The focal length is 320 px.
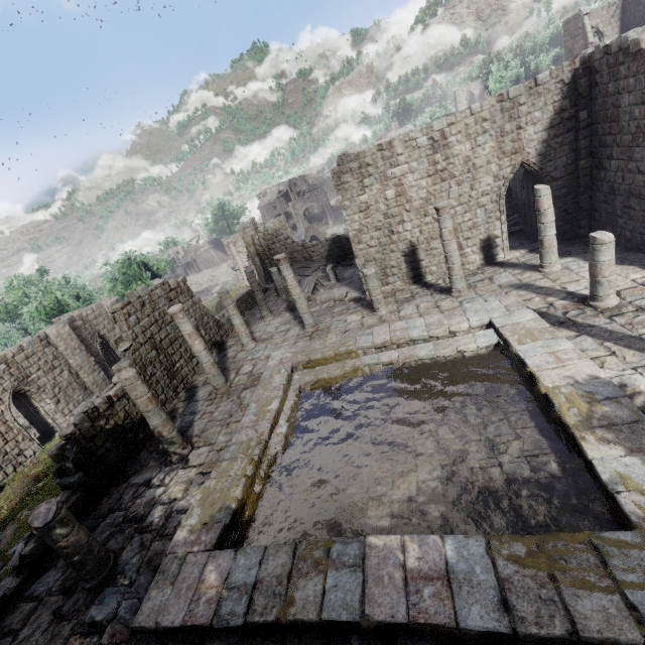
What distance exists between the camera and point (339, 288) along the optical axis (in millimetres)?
20438

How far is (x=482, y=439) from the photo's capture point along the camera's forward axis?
750cm

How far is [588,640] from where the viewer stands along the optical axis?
12.8 ft

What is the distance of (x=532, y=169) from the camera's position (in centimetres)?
1410

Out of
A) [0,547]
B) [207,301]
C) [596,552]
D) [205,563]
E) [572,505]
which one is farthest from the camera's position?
[207,301]

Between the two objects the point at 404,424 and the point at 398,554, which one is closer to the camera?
the point at 398,554

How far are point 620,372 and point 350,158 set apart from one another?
41.3 feet

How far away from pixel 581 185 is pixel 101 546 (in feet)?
67.5

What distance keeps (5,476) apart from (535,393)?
2517 centimetres

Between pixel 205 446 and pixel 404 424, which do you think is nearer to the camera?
pixel 404 424

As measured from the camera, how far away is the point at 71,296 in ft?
107

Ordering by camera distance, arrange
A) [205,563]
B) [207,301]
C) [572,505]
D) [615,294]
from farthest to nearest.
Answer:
[207,301] → [615,294] → [205,563] → [572,505]

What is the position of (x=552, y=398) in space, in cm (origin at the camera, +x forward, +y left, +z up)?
(711, -508, -168)

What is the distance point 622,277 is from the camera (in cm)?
1086

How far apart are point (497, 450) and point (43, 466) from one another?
2158 cm

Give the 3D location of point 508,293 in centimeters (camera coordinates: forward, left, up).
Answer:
(1255, -724, 112)

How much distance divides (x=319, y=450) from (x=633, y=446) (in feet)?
21.9

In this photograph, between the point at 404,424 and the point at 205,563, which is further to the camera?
the point at 404,424

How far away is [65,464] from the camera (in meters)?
9.92

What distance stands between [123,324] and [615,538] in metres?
15.2

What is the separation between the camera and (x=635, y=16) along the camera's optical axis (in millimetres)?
27516

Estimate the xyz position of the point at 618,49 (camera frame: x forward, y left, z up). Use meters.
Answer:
(10.35, -9.49, 8.75)

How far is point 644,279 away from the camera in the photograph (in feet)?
33.9
